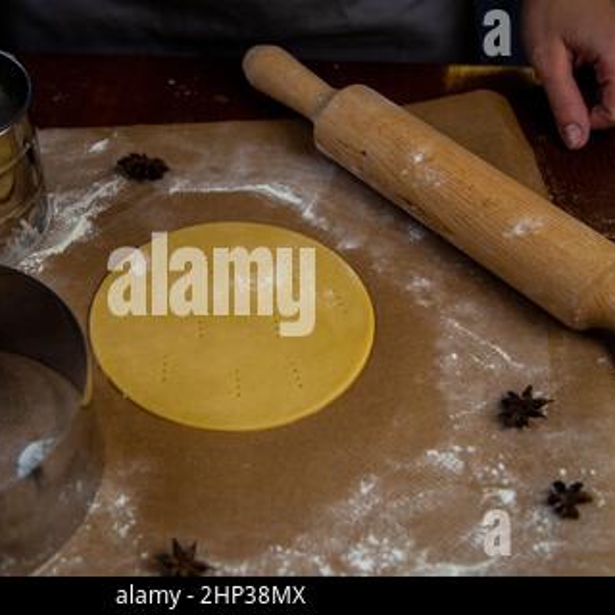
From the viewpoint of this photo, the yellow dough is 85.0 centimetres away.
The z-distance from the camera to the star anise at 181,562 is 75.4 centimetres.
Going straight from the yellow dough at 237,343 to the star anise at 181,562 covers 15.1 centimetres.
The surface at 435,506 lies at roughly 77.8 centimetres from the camera.
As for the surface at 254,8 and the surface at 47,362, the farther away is the surface at 254,8.
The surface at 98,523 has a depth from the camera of 77.5 centimetres.
